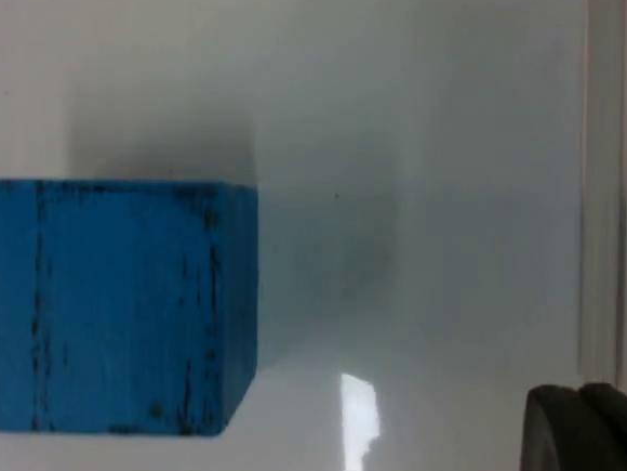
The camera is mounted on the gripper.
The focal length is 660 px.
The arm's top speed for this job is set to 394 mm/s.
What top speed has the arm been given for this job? 394 mm/s
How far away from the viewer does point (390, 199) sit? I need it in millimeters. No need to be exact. The depth is 185 millimetres.
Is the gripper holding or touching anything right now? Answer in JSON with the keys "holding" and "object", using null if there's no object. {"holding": false, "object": null}
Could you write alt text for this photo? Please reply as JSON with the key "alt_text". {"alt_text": "A worn blue block on a pale, shiny surface, with a dark gripper tip at the lower right."}
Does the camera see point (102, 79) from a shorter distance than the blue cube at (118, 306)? No
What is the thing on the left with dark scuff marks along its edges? A blue block
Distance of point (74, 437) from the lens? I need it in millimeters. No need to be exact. Roughly 196 millimetres.
